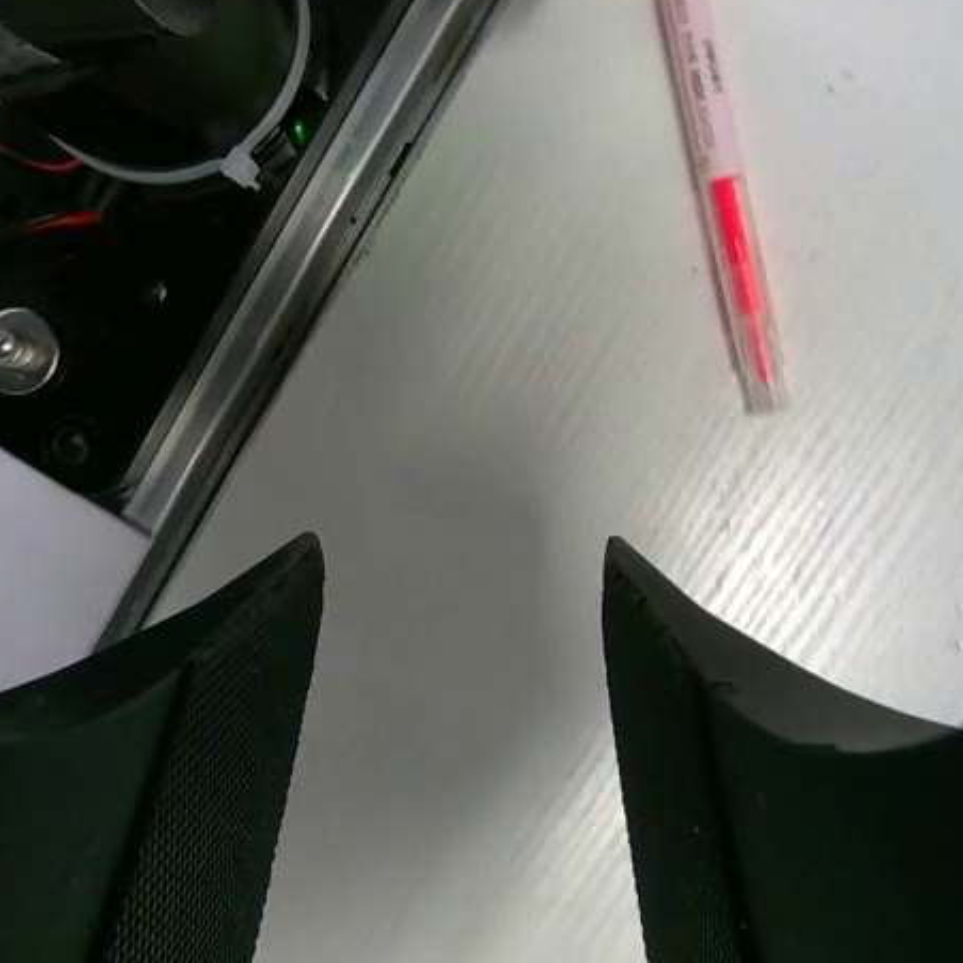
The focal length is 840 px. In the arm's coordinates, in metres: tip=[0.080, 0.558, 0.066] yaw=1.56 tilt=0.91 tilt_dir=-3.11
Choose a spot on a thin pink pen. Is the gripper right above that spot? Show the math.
Thin pink pen: at (718, 176)
Going straight down, the gripper lands at: (476, 539)
Offset right in the image ≈ 0.054 m
Offset up in the image ≈ 0.082 m
Image right, in the arm's axes = (cos(yaw), sin(yaw)) = (cos(1.56), sin(1.56)) = (0.011, 1.000)
Image up, in the arm's axes = (-sin(yaw), cos(yaw)) = (-1.000, 0.011)
Move = offset right × image right + offset up × image up = 0.054 × (0.011, 1.000) + 0.082 × (-1.000, 0.011) = (-0.081, 0.055) m
Goal = tip + move = (0.080, 0.558) + (-0.081, 0.055) = (-0.001, 0.613) m
Length of the move = √((-0.081)² + 0.055²) = 0.098 m
Lined up (within 0.02 m)? 0.098 ≥ 0.02, so no
